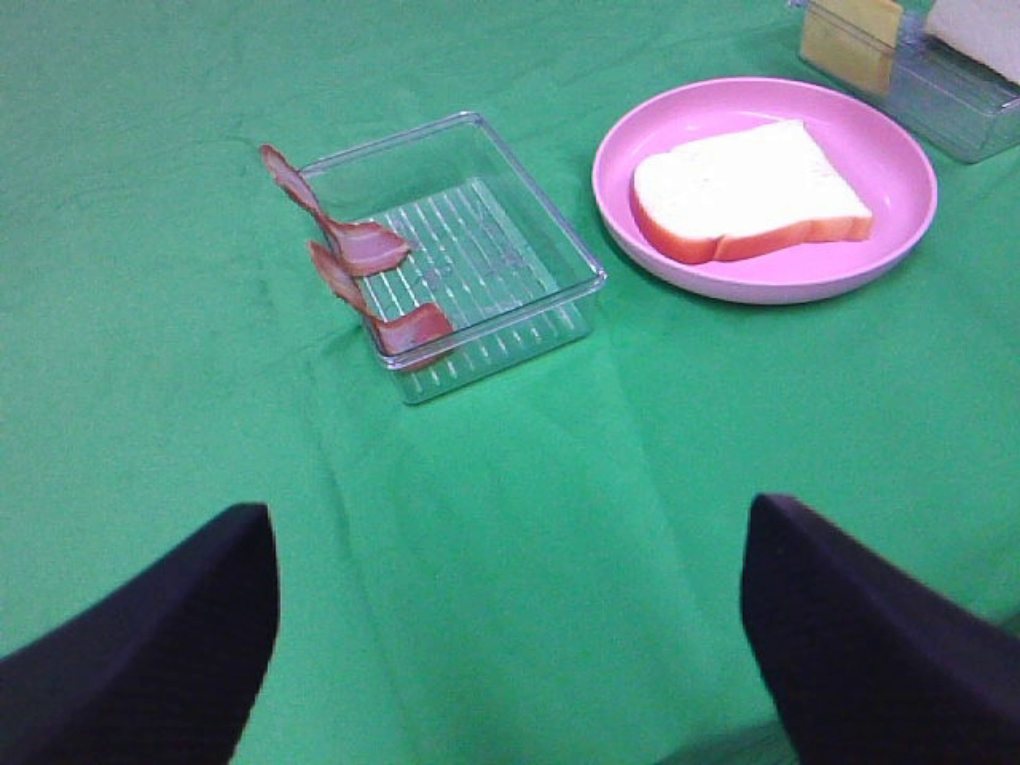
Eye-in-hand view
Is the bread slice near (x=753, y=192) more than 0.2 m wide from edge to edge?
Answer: no
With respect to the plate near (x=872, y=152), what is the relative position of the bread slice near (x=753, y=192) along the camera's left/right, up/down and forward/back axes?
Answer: left: 0.089 m, then down: 0.032 m, then back: 0.032 m
